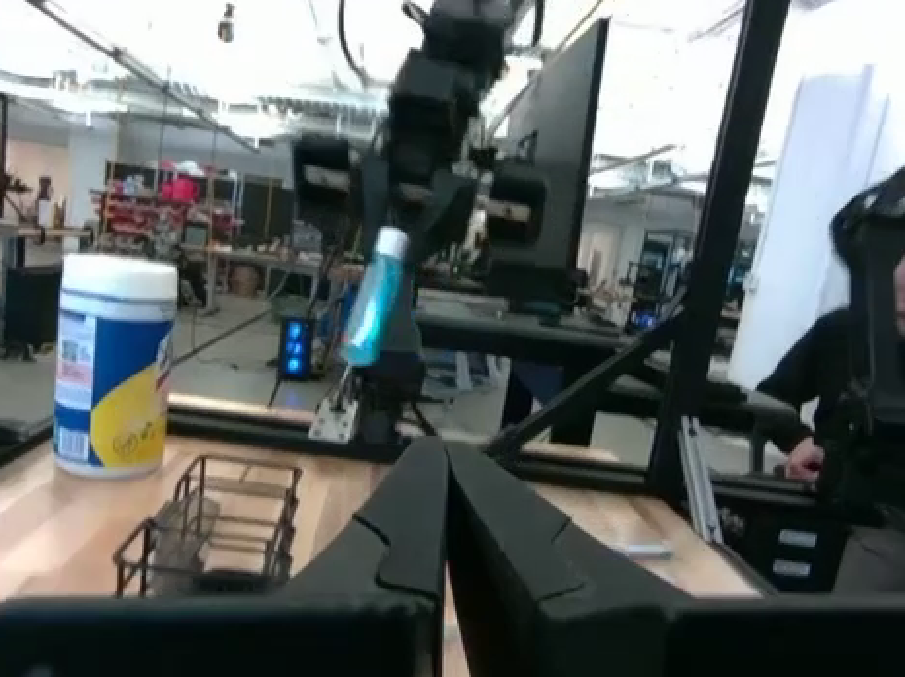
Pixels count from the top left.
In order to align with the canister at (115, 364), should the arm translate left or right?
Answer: The canister at (115, 364)? left.
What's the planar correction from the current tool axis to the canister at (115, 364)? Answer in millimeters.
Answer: Shift 174 millimeters to the left and 80 millimeters down.
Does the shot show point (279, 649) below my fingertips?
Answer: Yes.
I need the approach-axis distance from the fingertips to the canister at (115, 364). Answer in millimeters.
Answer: Looks like 259 millimeters.
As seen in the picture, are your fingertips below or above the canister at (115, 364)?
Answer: The fingertips appear below the canister at (115, 364) in the picture.
